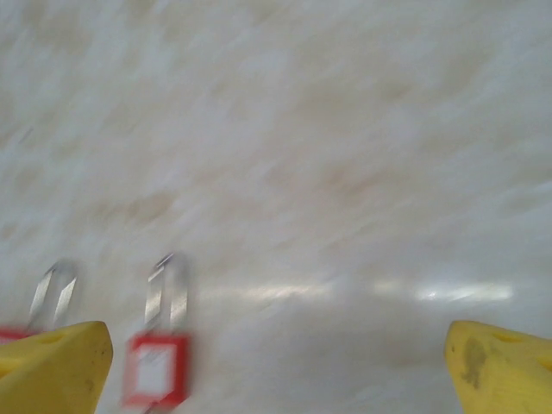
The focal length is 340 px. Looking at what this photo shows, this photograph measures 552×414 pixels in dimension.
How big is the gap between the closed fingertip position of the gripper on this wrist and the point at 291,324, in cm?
15.4

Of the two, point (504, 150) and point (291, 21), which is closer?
point (504, 150)

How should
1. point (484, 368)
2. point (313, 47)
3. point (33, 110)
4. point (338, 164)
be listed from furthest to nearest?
point (33, 110) → point (313, 47) → point (338, 164) → point (484, 368)

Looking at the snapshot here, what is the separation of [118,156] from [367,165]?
8.45 inches

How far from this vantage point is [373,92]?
0.265 meters

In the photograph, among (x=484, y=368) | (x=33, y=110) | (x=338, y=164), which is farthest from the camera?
(x=33, y=110)

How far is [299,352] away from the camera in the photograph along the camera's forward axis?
23.5 cm

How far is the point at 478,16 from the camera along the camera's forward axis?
26.1 centimetres

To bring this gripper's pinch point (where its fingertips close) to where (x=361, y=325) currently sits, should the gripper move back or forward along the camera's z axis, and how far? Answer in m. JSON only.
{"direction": "forward", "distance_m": 0.137}

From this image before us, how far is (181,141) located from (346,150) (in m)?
0.139

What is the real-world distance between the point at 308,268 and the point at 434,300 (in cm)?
8.7

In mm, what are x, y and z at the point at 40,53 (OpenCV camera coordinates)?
(-244, -163, 348)

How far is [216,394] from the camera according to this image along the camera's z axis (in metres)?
0.240

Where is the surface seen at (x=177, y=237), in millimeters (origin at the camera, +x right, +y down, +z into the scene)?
(-79, 22, 272)

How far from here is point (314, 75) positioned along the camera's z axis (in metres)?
0.279

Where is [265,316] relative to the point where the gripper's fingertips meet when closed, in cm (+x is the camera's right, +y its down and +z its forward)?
(-0.9, 4.1, 15.2)

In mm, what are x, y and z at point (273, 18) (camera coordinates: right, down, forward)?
(-2, -170, 299)

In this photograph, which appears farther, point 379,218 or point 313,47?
point 313,47

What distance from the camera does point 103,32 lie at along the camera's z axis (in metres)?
0.337

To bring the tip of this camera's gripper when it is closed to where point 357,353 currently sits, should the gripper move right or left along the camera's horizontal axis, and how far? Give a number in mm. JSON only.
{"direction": "right", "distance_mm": 54}

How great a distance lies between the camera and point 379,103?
26.2 cm

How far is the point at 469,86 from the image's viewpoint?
251mm

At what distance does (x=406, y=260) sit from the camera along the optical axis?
0.234 m

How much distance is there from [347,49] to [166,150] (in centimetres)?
17.4

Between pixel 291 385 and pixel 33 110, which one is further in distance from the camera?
pixel 33 110

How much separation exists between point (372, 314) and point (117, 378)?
19.7 centimetres

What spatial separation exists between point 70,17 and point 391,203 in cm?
37.2
